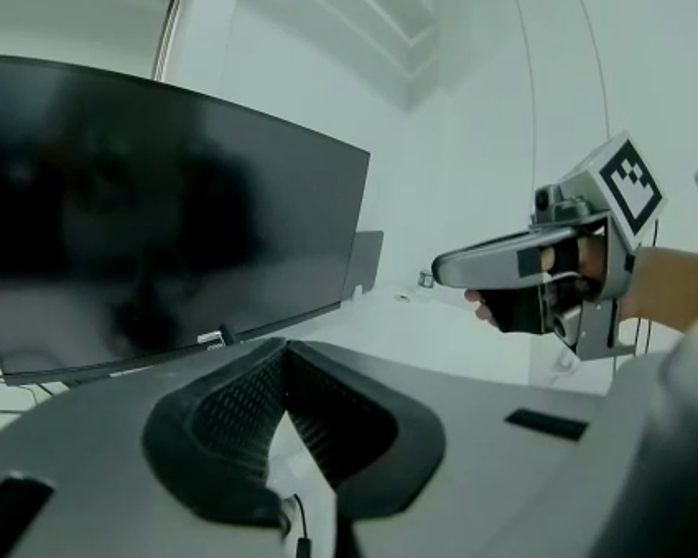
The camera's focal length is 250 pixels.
Query: Let me know the depth of the point at (310, 86).
(a) 1140 millimeters
(b) 545 millimeters
Result: b
Query: The point at (74, 142) vs the point at (216, 306): is the first one farther from the camera?
(a) No
(b) Yes
Result: a
Query: Compute the depth of the point at (134, 199) in camera coordinates.
(a) 267 millimeters
(b) 83 millimeters
(c) 122 millimeters
(d) 181 millimeters
Result: d
